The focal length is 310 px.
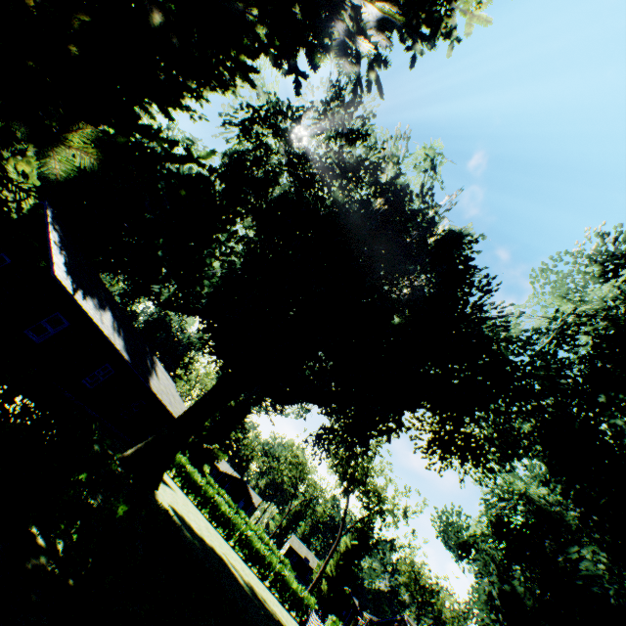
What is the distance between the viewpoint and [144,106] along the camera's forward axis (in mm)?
4637

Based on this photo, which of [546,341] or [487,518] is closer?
[546,341]

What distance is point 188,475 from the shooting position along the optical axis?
30562mm

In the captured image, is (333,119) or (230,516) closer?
(333,119)

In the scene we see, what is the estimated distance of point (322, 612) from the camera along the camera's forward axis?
45031 mm

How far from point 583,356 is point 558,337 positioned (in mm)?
1763

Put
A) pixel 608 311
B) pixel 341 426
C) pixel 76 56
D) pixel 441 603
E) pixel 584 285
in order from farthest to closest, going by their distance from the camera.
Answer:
pixel 441 603 > pixel 341 426 > pixel 584 285 > pixel 608 311 > pixel 76 56

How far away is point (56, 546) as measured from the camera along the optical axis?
629cm

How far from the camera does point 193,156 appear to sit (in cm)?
524

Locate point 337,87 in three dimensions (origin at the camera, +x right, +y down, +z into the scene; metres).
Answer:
(1.65, -14.92, 20.72)

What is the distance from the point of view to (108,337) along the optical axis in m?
17.2

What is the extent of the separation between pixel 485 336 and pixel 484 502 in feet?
51.7

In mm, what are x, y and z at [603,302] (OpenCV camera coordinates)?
(15809, -560, 17062)

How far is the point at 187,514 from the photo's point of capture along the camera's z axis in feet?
70.7

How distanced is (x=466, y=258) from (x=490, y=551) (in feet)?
76.0

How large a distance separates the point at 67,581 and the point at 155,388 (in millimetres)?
18540

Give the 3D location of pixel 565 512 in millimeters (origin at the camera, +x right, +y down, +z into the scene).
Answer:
(19741, 15541, 24438)

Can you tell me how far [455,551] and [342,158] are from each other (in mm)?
33051

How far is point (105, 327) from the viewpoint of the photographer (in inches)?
683

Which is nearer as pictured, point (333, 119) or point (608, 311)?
point (608, 311)

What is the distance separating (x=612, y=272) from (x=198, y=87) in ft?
85.0

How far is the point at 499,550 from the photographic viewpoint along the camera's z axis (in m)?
25.8

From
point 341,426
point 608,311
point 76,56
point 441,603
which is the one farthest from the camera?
point 441,603
